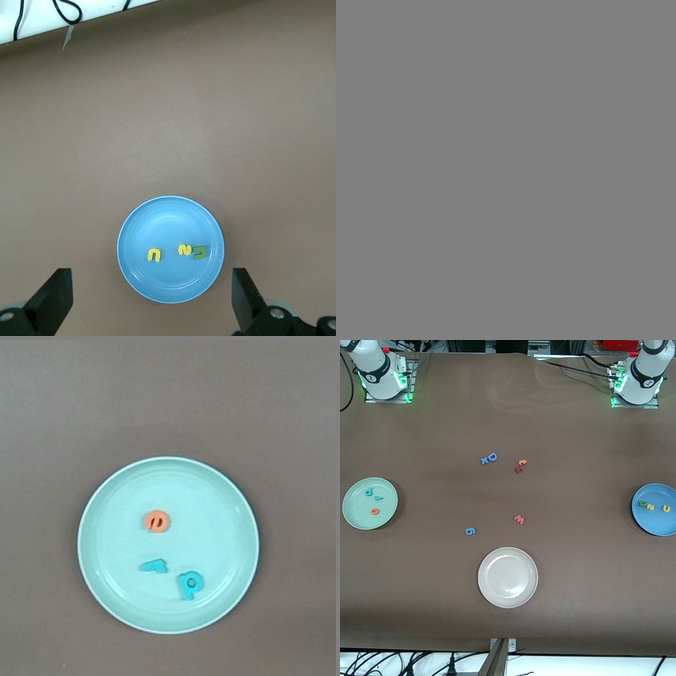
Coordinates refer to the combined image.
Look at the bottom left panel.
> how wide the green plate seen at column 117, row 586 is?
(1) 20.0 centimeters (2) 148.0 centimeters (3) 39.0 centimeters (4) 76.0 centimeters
1
